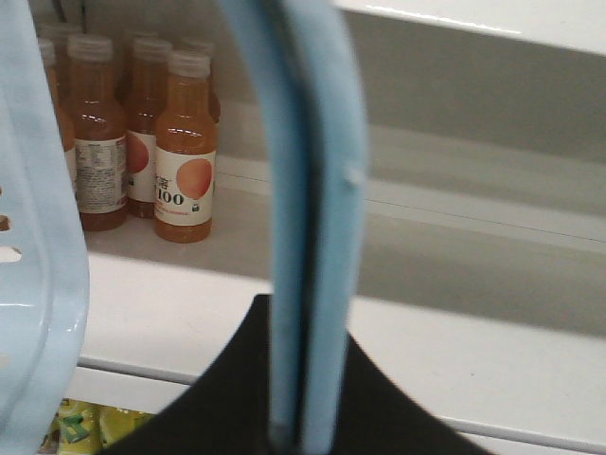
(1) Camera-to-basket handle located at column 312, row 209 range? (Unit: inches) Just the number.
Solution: 2.8
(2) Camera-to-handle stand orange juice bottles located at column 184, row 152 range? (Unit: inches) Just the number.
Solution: 19.5
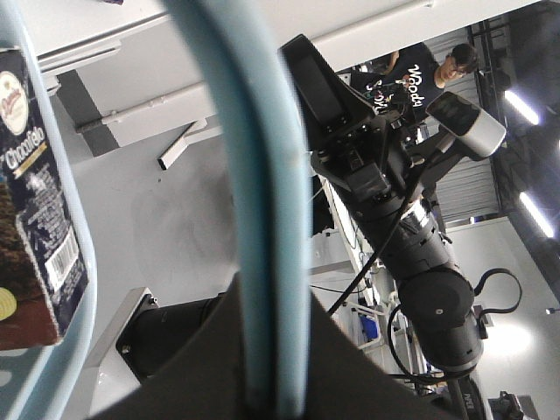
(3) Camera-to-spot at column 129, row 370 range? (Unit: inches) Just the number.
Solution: 17.7
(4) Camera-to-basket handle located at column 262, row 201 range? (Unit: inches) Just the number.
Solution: 2.6
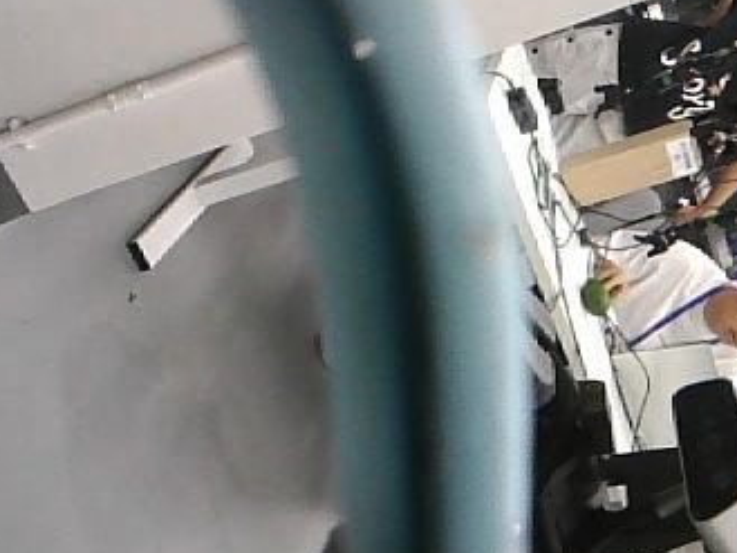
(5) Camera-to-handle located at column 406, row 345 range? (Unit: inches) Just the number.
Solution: 2.5
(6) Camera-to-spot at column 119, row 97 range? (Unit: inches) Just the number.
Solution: 59.9
